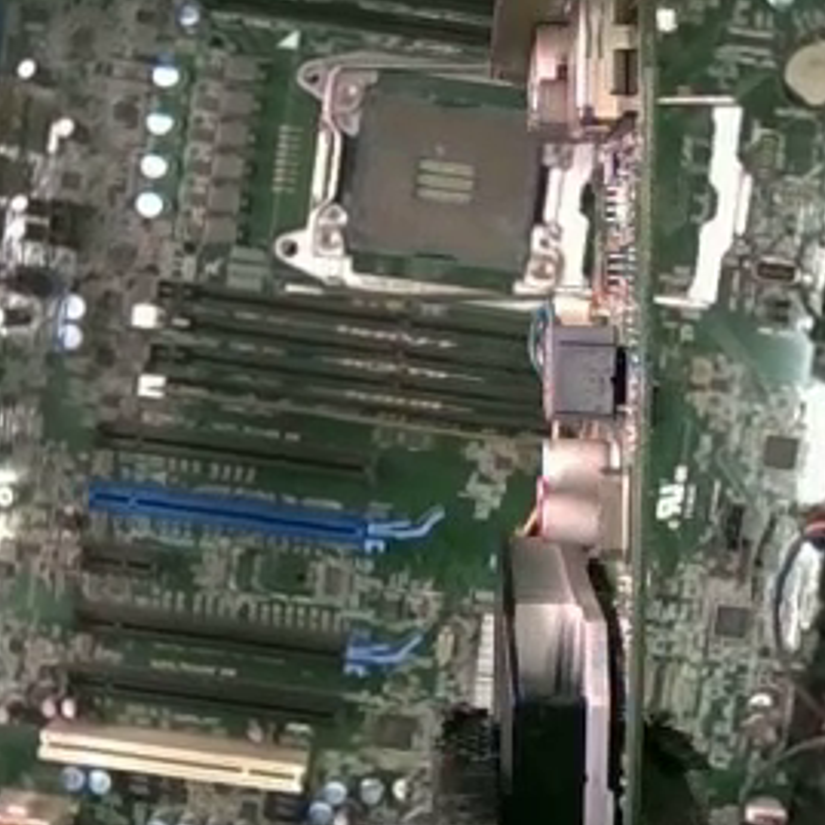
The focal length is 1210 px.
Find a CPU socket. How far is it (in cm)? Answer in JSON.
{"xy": [440, 200], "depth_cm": 38.9}
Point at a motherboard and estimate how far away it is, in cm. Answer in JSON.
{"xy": [277, 277], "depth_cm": 39.1}
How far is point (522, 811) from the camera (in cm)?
12.7
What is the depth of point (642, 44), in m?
0.139
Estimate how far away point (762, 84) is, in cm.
39.0
